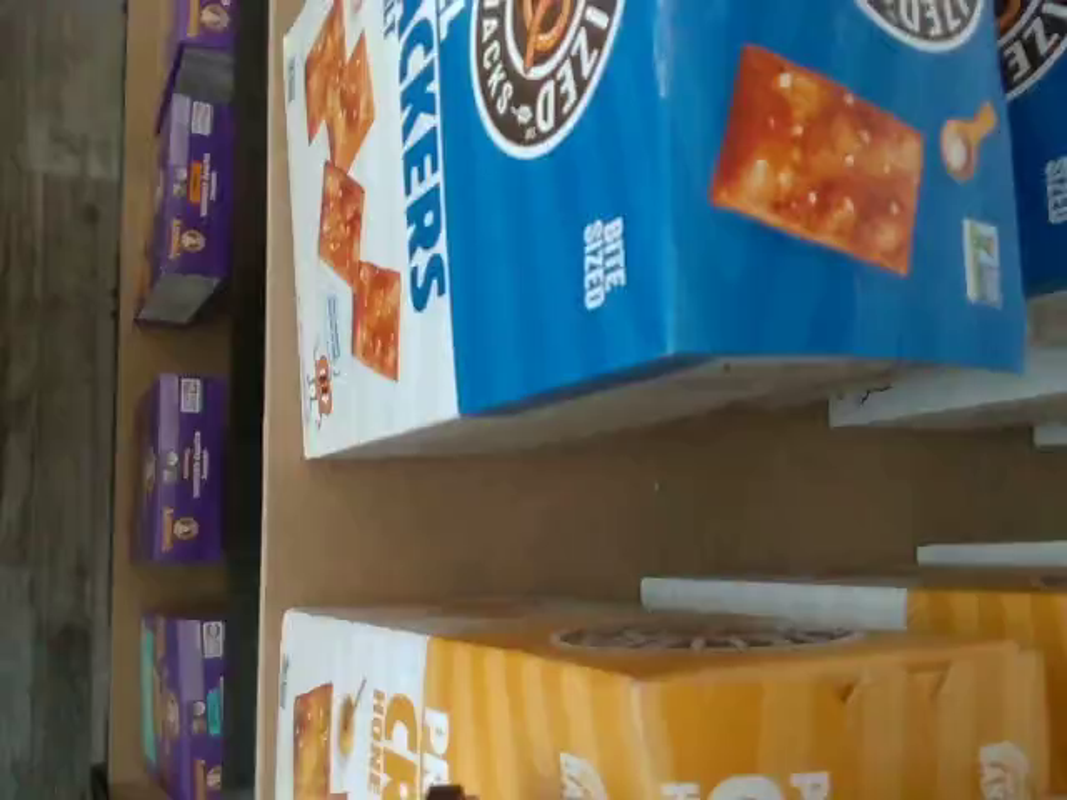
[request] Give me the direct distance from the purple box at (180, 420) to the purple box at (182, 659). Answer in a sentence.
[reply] It comes to 17.1 cm.
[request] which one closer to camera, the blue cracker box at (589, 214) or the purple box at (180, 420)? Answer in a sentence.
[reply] The blue cracker box is nearer.
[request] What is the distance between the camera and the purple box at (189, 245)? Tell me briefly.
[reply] 75.7 cm from the camera.
